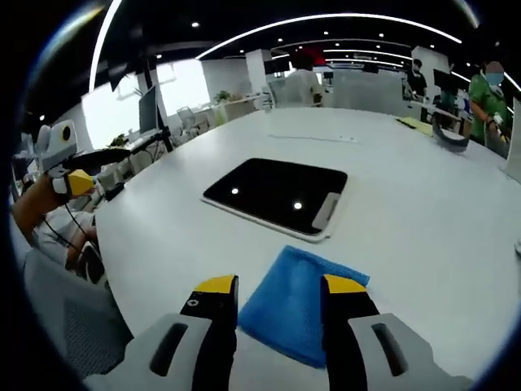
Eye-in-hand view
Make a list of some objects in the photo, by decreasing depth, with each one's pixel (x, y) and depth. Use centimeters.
1. green potted plant: [223, 95]; 356.5 cm
2. gray mesh chair: [189, 120]; 333.3 cm
3. computer monitor: [278, 65]; 293.1 cm
4. gray mesh chair: [276, 87]; 167.1 cm
5. computer monitor: [148, 109]; 61.7 cm
6. black tablet: [303, 199]; 24.8 cm
7. blue cloth: [283, 314]; 10.7 cm

